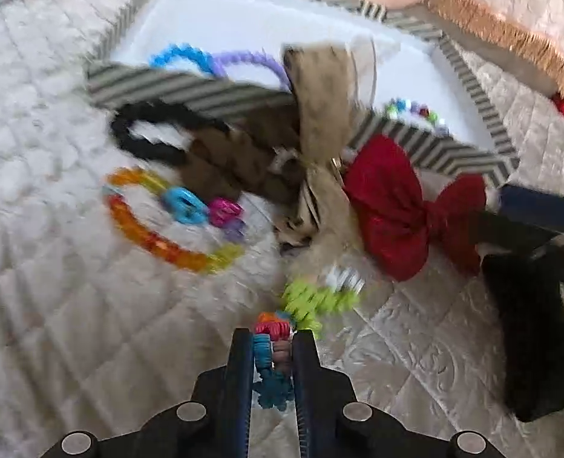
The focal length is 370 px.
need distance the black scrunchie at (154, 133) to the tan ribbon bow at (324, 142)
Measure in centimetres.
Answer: 11.3 centimetres
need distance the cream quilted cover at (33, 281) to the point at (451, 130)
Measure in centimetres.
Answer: 34.4 centimetres
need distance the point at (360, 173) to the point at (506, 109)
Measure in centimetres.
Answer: 34.9 centimetres
